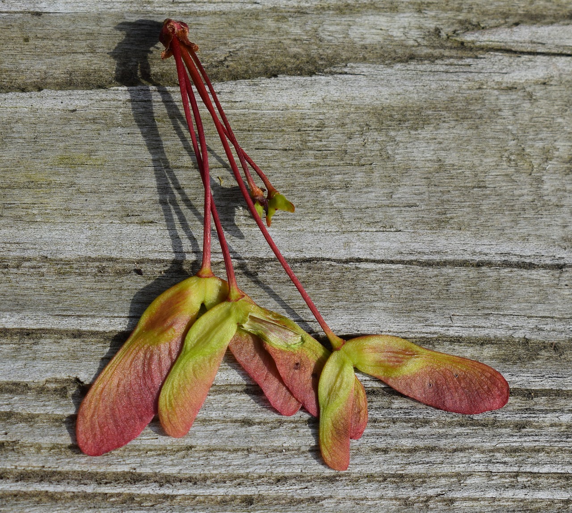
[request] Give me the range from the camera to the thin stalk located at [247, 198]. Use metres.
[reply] about 0.080 metres
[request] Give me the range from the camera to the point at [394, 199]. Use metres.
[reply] about 0.088 metres
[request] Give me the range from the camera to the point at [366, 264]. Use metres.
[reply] about 0.086 metres
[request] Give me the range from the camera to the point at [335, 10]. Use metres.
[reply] about 0.093 metres
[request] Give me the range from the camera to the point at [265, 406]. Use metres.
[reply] about 0.081 metres
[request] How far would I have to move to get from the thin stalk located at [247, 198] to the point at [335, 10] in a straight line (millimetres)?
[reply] about 31 millimetres
